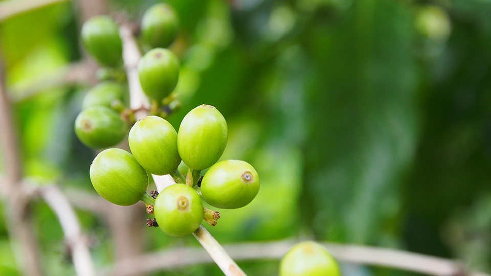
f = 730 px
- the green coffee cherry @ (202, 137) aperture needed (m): 0.011
